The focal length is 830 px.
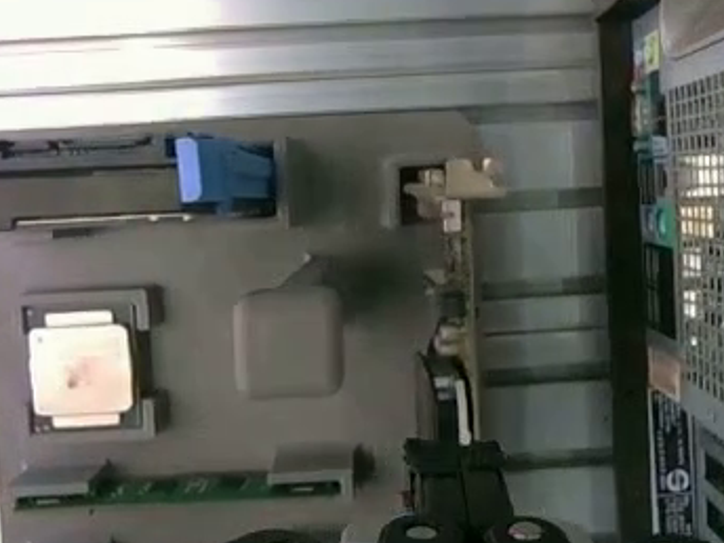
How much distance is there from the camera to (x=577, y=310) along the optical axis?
37.6 centimetres

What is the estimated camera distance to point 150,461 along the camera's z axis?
0.380 metres

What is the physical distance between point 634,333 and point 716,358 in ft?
0.258

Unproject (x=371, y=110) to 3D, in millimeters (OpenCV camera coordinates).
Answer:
(4, -72, 369)

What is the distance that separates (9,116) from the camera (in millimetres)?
376

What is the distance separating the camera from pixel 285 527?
38.0 centimetres

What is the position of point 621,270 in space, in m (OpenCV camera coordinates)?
(0.114, 0.000, 0.357)

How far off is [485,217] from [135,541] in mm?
213

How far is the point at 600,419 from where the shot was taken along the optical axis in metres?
0.380

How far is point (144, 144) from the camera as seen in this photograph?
0.220 metres

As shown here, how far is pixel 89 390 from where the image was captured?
364mm

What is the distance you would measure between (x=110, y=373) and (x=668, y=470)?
0.805 feet

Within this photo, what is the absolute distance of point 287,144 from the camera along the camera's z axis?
0.332 m

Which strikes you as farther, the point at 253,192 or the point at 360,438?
the point at 360,438

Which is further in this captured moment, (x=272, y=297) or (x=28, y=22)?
(x=28, y=22)

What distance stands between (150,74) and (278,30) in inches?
2.39

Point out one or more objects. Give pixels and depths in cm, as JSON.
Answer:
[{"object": "square silver processor", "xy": [81, 369], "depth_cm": 36.3}]

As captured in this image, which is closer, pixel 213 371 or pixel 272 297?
pixel 272 297
